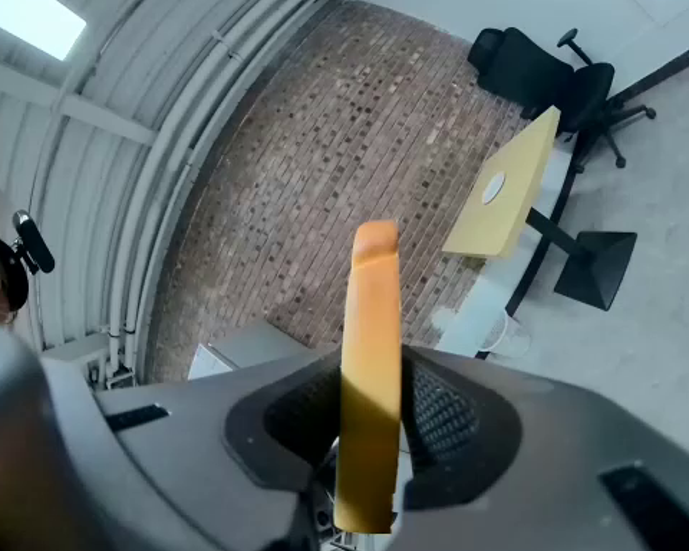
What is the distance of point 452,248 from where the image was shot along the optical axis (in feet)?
3.136

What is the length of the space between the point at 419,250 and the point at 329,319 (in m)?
0.786

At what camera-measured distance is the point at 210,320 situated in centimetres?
175.2

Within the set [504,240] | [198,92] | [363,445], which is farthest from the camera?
[198,92]

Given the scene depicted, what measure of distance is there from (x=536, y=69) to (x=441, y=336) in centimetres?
202.0

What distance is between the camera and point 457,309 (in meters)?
1.377

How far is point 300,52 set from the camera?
1.224m

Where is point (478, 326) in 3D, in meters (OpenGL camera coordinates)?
(0.913, -0.378, -1.330)

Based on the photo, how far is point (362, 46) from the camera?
3.723 ft

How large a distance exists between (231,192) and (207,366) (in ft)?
3.954

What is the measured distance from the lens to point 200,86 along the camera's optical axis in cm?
110.7

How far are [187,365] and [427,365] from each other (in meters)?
2.588

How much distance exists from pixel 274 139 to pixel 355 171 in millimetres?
667

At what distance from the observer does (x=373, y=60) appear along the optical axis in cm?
114.9

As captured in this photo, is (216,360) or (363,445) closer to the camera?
(363,445)

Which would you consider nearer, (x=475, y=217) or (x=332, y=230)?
(x=475, y=217)

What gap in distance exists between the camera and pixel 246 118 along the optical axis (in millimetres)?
1399

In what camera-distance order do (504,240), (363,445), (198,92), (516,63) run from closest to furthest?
(363,445) < (504,240) < (516,63) < (198,92)

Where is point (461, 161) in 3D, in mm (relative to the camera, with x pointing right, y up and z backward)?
(777, 756, -1192)

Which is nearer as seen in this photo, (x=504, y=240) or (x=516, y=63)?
(x=504, y=240)

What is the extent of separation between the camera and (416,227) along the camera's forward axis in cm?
132.8

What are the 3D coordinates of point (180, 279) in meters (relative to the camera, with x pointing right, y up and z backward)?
(-1.469, -0.069, -1.746)

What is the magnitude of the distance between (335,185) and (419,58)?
1.222 metres
